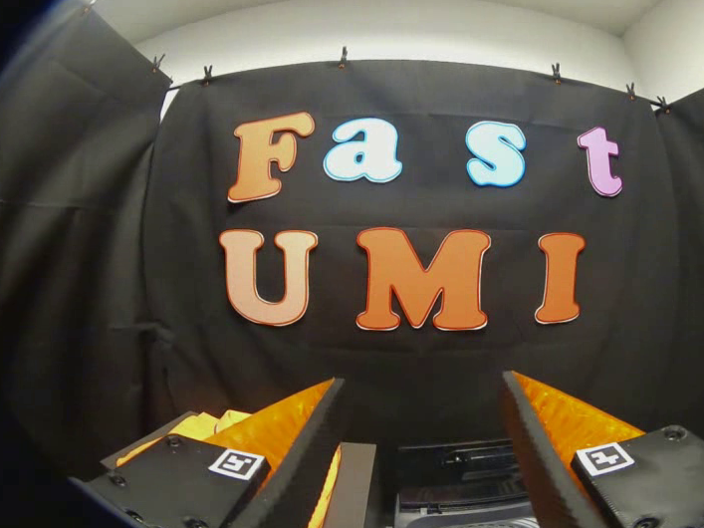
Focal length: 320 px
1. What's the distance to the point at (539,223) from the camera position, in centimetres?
83.8
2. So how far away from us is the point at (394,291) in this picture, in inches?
34.6
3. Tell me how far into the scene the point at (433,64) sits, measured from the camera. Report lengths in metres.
0.907
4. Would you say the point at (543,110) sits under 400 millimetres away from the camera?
no
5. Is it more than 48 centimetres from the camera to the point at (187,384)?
yes
